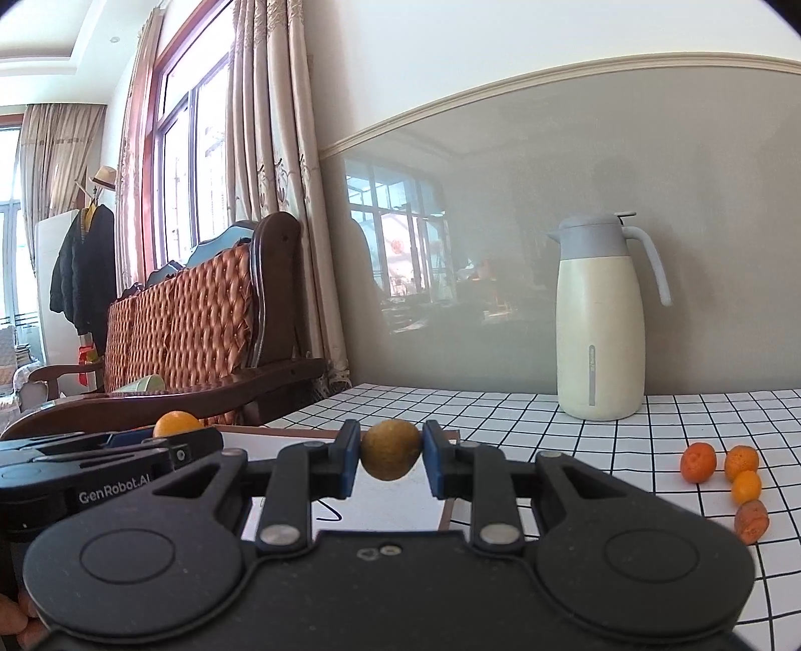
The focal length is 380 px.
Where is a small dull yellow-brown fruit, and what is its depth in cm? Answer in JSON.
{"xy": [391, 449], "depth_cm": 11.9}
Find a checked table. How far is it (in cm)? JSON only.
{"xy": [576, 436], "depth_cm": 40.6}
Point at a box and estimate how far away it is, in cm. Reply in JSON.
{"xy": [396, 506], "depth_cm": 32.2}
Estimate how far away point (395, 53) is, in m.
0.667
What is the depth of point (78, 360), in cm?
177.7
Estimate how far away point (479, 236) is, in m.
0.636
